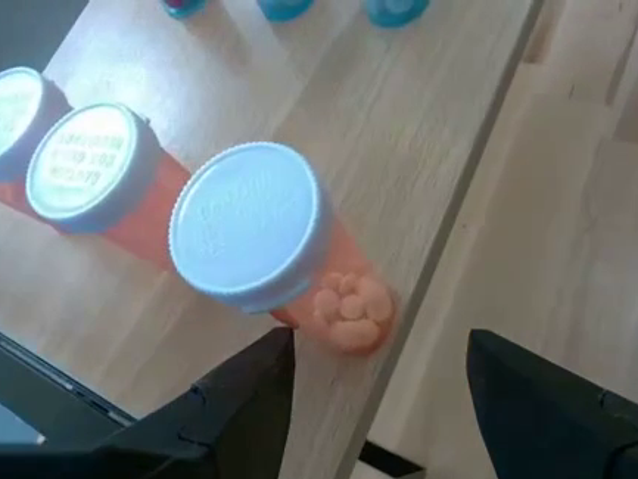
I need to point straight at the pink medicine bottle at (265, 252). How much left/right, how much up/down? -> Left by 23 mm, up by 32 mm
